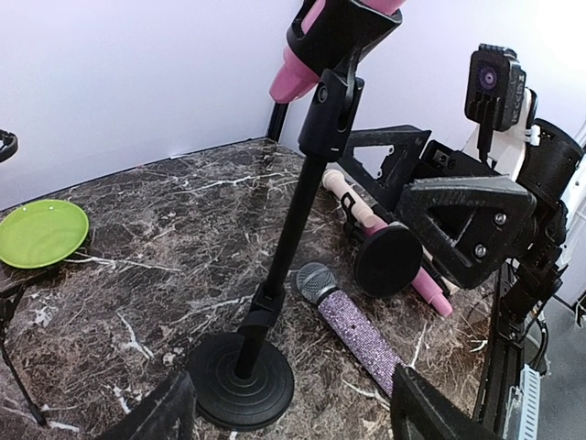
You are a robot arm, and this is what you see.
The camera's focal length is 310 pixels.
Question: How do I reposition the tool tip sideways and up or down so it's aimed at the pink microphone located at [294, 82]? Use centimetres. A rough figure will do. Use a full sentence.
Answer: In the wrist camera view, aligning the jaws with the pink microphone located at [294, 82] takes a move of 0 centimetres to the right and 9 centimetres up.

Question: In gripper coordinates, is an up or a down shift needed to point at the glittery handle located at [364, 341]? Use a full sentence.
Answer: In the end effector's frame, pointing straight at the glittery handle located at [364, 341] requires the gripper to move down.

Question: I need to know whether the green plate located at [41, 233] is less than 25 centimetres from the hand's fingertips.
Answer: No

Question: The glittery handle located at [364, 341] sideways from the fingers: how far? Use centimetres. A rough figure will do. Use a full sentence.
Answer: Relative to the jaws, the side-to-side position of the glittery handle located at [364, 341] is 9 centimetres to the right.

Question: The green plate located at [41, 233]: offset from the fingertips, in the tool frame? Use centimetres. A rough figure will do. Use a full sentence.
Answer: The TCP reaches the green plate located at [41, 233] after a tool-frame translation of 36 centimetres to the left, 7 centimetres down and 26 centimetres forward.

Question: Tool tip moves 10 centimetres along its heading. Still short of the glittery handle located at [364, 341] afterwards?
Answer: Yes

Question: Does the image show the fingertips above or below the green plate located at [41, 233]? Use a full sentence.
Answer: In the image, the fingertips are below the green plate located at [41, 233].

